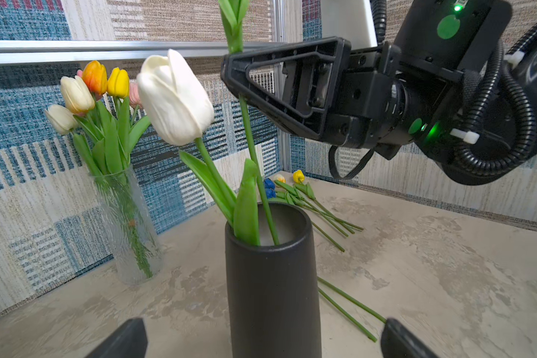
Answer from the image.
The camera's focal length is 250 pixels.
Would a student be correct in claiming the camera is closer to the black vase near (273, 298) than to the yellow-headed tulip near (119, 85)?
yes
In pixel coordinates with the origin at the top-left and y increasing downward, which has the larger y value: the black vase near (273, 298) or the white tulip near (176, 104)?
the black vase
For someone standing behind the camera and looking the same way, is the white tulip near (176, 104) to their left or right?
left
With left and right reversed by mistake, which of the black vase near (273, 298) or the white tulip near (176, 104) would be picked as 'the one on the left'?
the black vase
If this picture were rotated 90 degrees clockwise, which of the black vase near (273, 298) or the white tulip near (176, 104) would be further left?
the black vase
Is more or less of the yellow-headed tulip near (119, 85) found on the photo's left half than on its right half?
more
